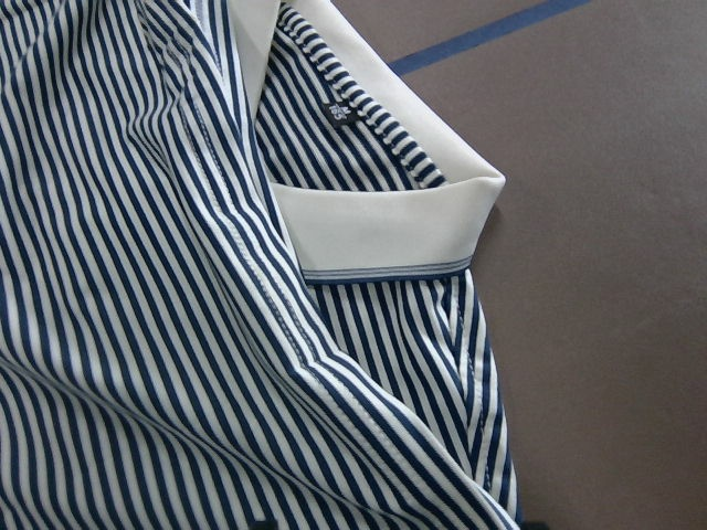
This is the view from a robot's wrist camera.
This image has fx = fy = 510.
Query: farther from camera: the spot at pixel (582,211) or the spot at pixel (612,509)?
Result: the spot at pixel (582,211)
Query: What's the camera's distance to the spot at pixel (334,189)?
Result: Maybe 9.2 inches.
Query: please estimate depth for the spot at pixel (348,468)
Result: The spot at pixel (348,468) sits about 7.3 inches away.
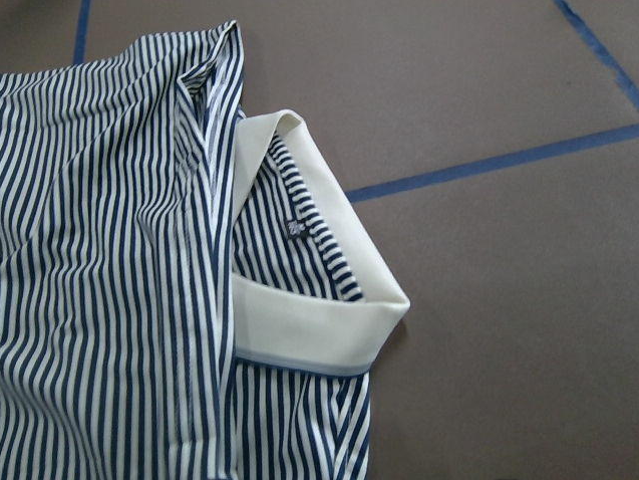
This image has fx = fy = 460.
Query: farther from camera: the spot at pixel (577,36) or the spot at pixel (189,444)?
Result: the spot at pixel (577,36)
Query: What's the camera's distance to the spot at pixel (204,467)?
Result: Maybe 8.2 inches.
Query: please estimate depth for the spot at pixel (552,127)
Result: The spot at pixel (552,127) sits about 11.9 inches away.
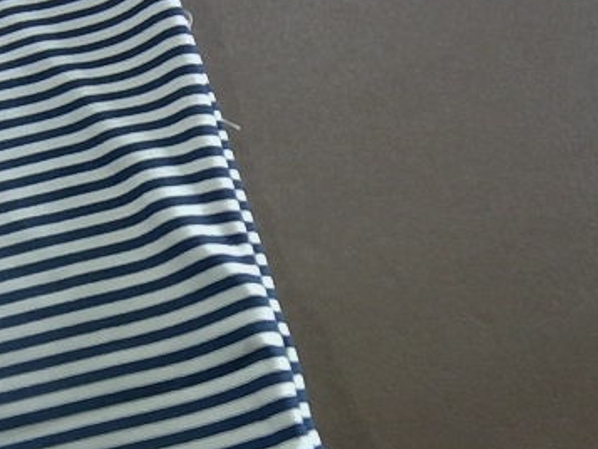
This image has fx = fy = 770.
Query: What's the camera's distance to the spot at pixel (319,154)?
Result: Maybe 8.2 inches.
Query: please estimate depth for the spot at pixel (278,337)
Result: The spot at pixel (278,337) sits about 7.2 inches away.
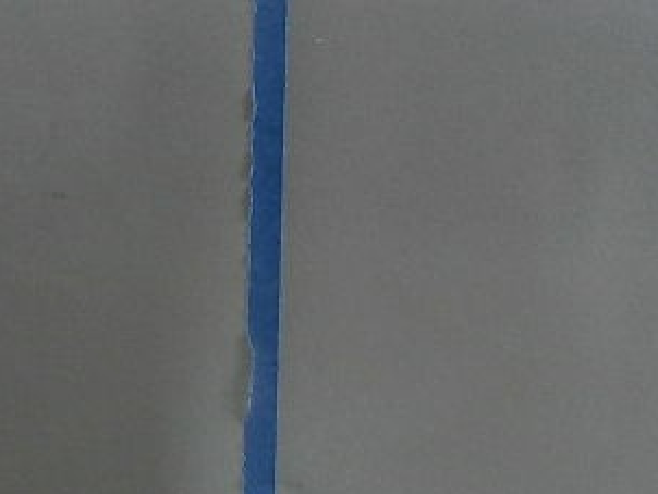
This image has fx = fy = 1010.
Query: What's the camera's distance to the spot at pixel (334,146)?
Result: Maybe 12.0 inches.
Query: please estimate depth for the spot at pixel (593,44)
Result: The spot at pixel (593,44) sits about 11.8 inches away.
